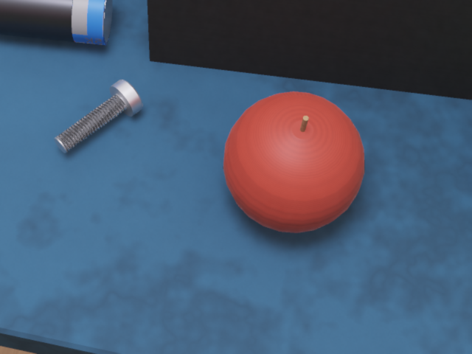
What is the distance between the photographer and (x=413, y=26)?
1.350 ft

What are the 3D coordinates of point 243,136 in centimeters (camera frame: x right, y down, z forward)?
(0.4, -1.8, 38.3)

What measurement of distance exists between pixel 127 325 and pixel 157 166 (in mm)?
85

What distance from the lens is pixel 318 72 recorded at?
455 mm

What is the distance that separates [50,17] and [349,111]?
0.17m

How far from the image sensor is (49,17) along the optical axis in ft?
1.43

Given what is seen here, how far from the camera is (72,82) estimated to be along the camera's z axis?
1.480 ft

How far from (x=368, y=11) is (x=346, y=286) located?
0.13 metres

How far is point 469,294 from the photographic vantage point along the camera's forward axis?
0.41m

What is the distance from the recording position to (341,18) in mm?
412

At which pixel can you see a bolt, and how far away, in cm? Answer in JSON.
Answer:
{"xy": [102, 115], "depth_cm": 42.8}

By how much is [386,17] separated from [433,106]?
0.242ft

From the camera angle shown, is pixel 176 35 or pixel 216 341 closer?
pixel 216 341

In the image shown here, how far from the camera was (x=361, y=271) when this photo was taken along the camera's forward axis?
413 mm

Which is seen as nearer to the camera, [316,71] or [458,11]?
[458,11]

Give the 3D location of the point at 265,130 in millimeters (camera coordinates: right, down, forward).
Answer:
(13, -21, 377)

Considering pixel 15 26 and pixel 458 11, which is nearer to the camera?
pixel 458 11

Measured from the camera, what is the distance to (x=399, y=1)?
396 millimetres
